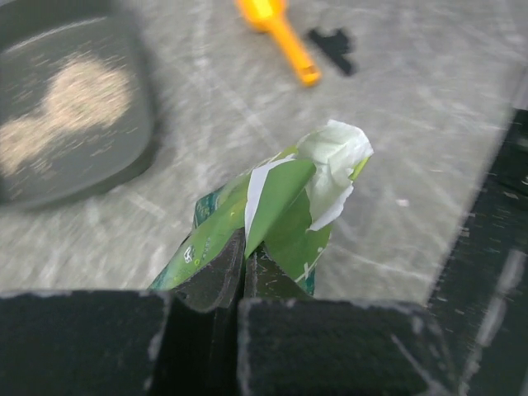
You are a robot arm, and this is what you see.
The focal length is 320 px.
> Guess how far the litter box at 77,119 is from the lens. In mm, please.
roughly 482 mm
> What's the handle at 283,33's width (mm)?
roughly 27 mm
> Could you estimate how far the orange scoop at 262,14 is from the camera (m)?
roughly 0.472 m
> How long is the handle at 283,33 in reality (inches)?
roughly 4.6 in
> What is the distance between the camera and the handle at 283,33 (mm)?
roughly 462 mm
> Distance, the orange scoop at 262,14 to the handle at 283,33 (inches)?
roughly 1.8 in
